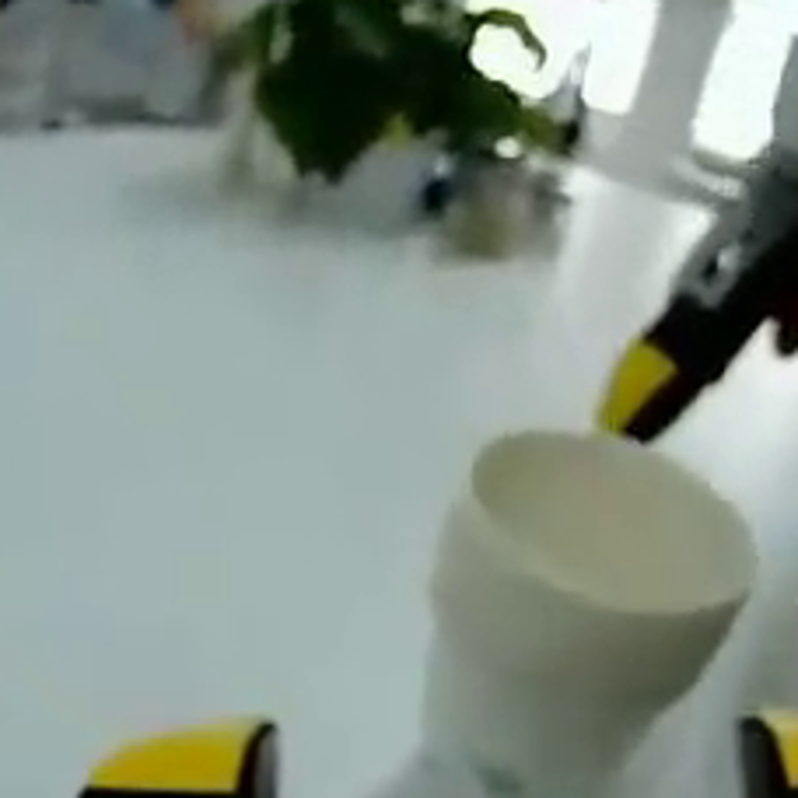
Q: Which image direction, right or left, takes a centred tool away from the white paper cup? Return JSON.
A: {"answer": "left"}
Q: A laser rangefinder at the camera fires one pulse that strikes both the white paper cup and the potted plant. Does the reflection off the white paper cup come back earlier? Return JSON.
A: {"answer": "yes"}
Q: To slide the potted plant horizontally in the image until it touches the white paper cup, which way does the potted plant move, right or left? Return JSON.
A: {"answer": "right"}
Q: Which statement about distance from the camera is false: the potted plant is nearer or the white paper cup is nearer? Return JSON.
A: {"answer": "the potted plant is nearer"}
